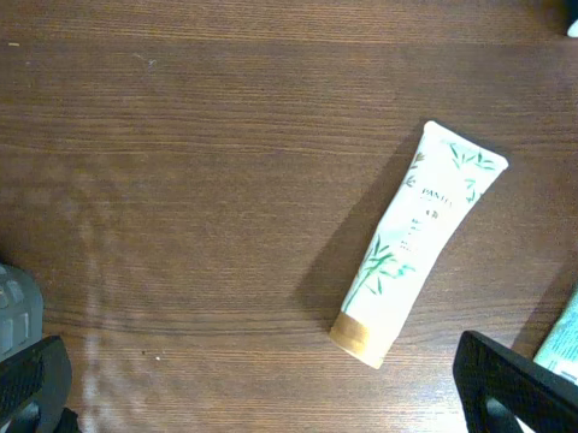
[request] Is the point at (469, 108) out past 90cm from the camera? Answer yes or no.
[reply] no
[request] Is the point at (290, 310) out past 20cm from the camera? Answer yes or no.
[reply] yes
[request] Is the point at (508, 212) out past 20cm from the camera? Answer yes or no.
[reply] yes
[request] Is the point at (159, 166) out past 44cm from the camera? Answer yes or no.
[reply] no
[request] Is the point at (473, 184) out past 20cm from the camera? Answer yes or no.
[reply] yes
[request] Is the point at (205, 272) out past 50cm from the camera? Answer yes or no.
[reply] no
